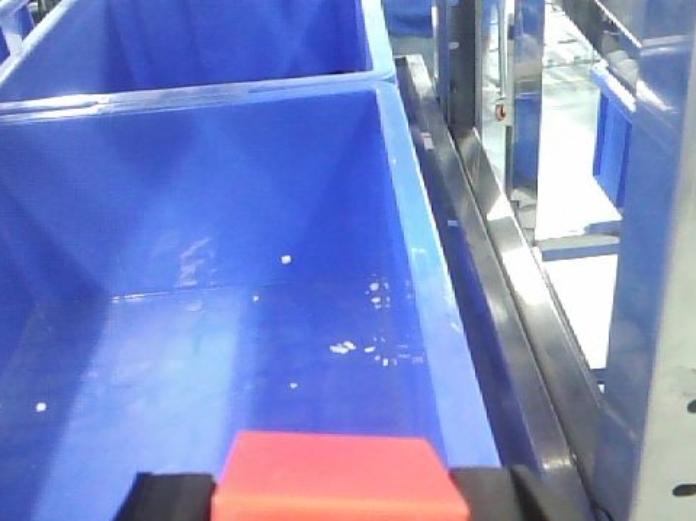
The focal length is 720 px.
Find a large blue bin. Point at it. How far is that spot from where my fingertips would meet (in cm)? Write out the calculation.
Where the fingertips would meet: at (329, 504), depth ≈ 12.0 cm
Large blue bin: at (95, 50), depth ≈ 83.8 cm
Ahead = object depth - fingertip depth = 83.8 - 12.0 = 71.8 cm
Right of the fingertips ≈ -26.9 cm
Down from the fingertips ≈ -34.8 cm
Straight-line distance = √(ahead² + right² + down²) = √(71.8² + (-26.9)² + (-34.8)²) = 84.2 cm
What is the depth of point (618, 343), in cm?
33.5
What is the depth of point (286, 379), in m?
0.532
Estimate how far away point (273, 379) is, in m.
0.533
